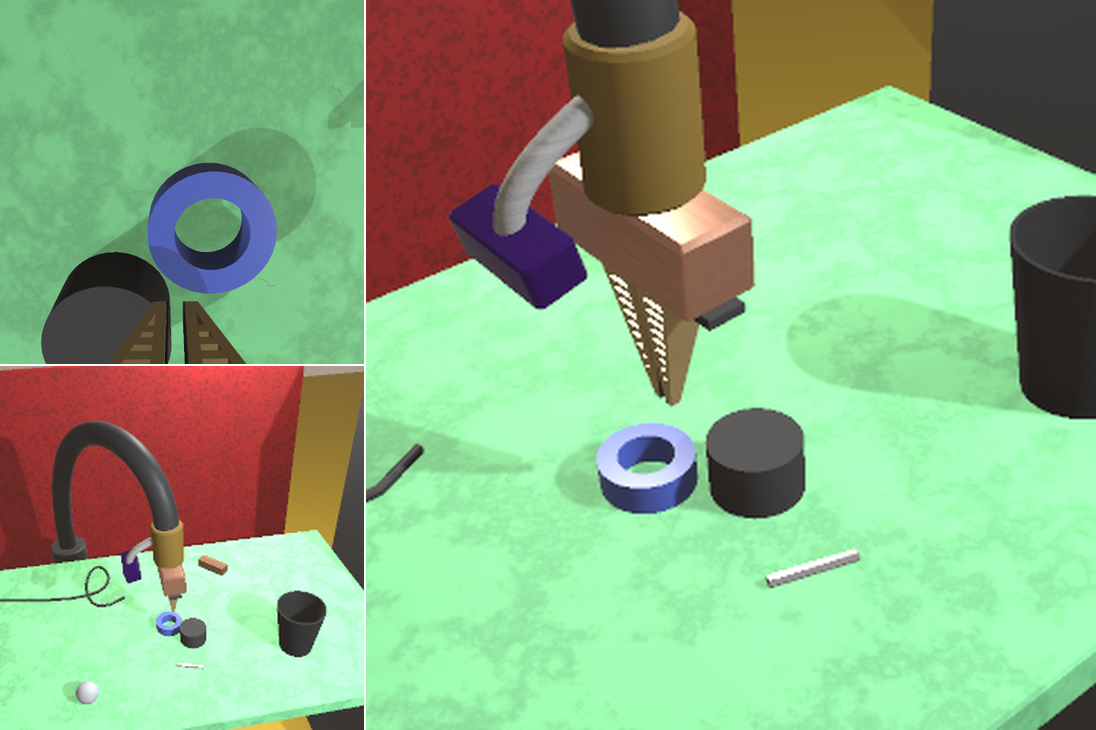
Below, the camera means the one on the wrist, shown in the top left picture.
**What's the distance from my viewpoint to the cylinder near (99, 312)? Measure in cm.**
15.7cm, roughly.

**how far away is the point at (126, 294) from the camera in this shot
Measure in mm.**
156mm.

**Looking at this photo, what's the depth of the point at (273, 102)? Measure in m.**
The depth is 0.174m.

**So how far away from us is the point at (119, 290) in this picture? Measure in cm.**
It's about 15.5cm away.

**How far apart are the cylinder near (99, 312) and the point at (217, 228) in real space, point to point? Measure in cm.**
Close to 6.5cm.

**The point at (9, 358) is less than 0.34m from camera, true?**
yes

